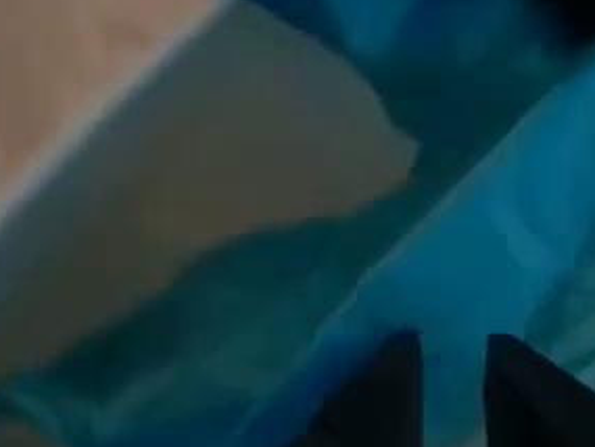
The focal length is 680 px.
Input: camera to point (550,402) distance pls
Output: Looks like 0.072 m.
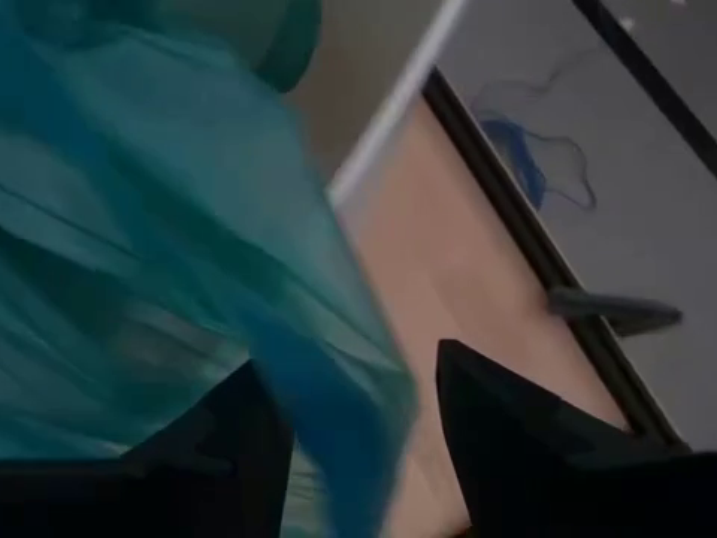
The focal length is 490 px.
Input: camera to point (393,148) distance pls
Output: Looks like 0.498 m.
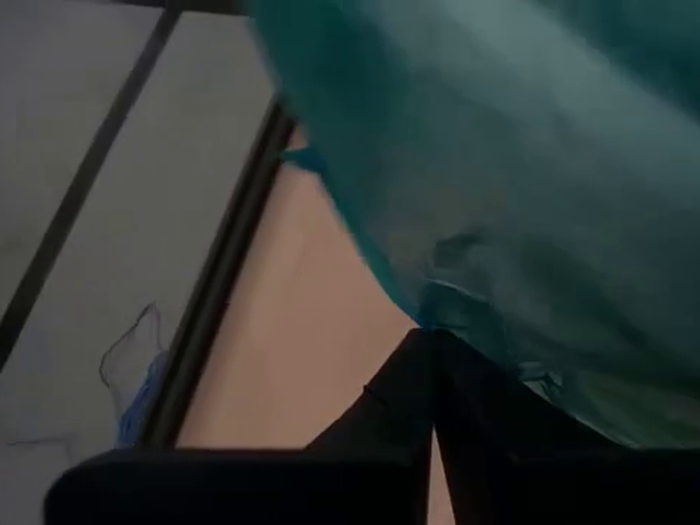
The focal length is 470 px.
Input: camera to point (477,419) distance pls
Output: Looks like 0.066 m.
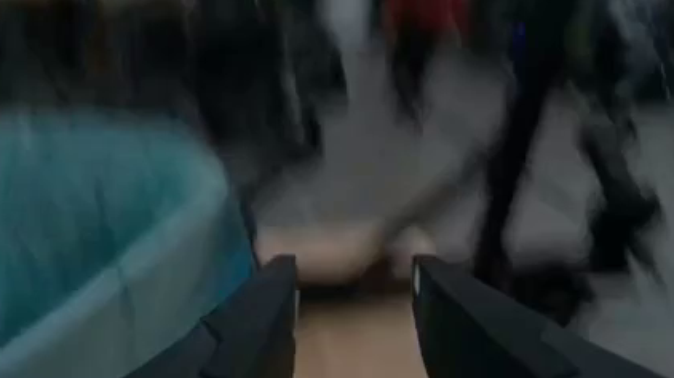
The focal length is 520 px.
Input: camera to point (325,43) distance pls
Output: Looks like 0.474 m.
